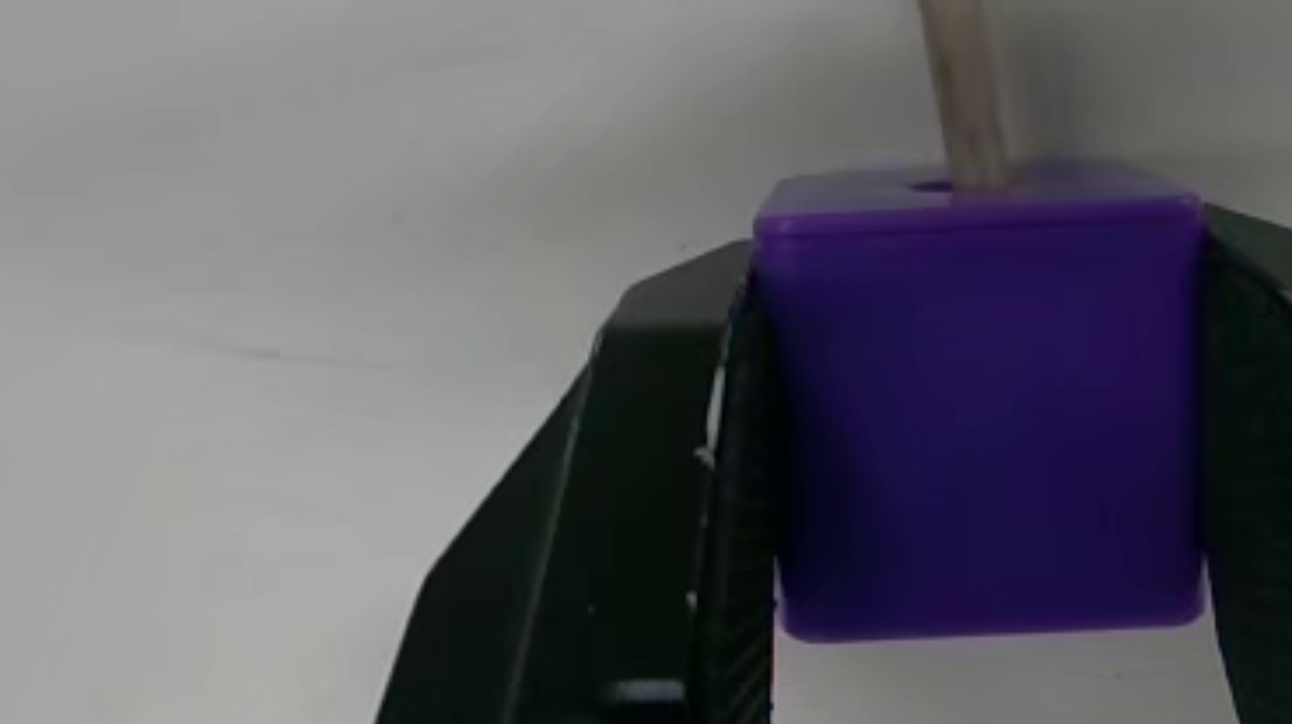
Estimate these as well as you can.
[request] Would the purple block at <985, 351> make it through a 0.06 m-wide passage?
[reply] yep
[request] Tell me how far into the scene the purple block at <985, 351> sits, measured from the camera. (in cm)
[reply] I'd estimate 8.6 cm.
